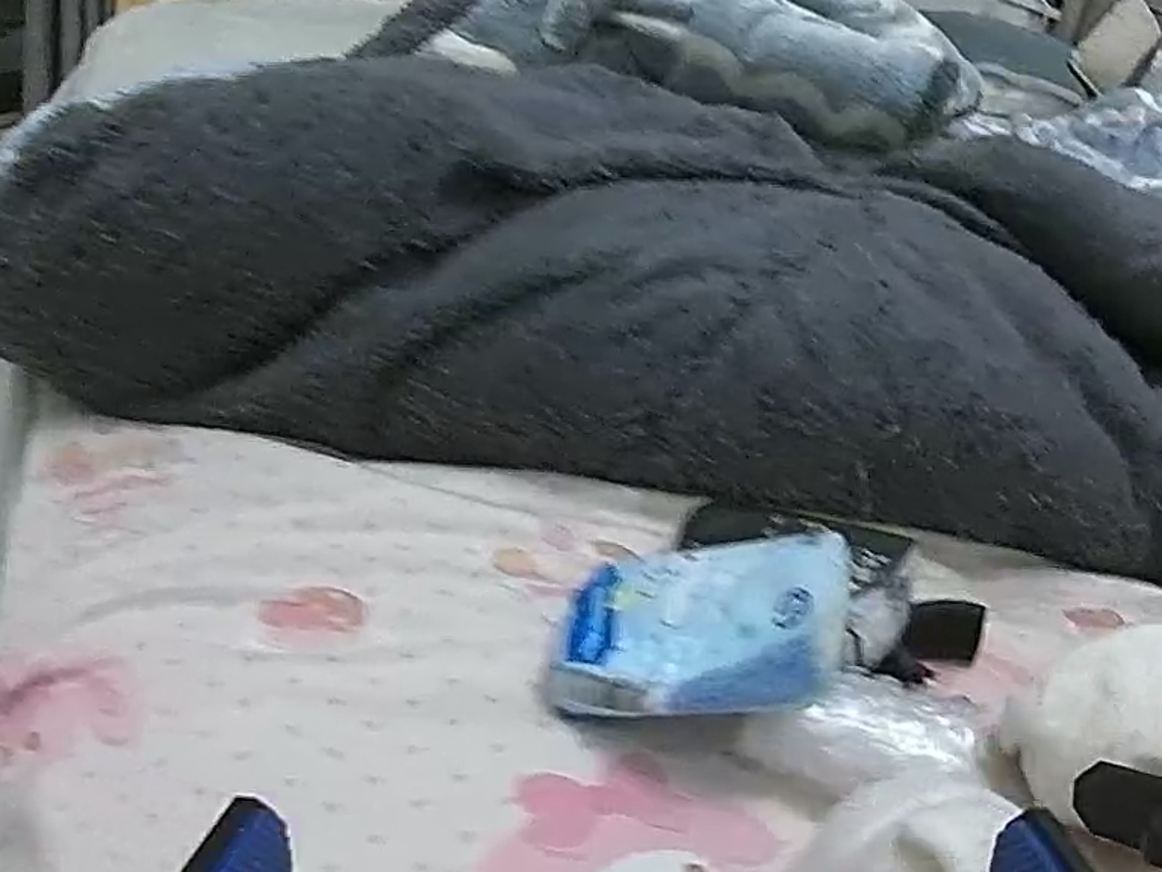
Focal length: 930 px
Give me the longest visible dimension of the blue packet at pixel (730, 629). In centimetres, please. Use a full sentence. The maximum extent of the blue packet at pixel (730, 629) is roughly 7.5 centimeters.
